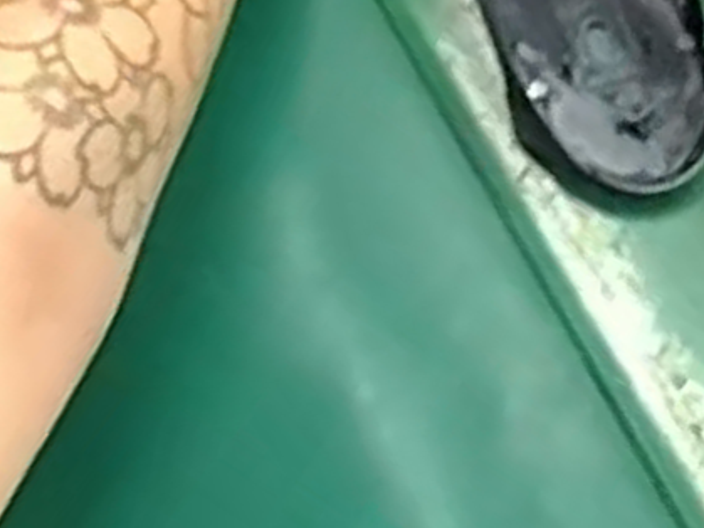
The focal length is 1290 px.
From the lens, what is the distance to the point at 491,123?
377 mm

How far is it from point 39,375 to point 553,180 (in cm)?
14.9

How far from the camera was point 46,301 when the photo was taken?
0.292 metres

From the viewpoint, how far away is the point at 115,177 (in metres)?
0.310

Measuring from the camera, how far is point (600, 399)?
33.2 centimetres

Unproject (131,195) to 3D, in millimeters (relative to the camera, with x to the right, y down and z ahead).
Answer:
(-49, -16, 320)

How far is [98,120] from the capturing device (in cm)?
30.0

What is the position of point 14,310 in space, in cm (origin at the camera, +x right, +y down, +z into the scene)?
(-6.7, 1.0, 28.5)

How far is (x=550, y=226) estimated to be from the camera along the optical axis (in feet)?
1.180

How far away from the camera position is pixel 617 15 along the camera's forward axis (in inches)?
15.30

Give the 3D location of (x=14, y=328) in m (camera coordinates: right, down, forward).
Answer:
(-0.067, 0.013, 0.285)

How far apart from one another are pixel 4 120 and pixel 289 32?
0.134 meters

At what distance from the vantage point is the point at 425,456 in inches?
12.84

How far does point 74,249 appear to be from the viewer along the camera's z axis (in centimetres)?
29.8
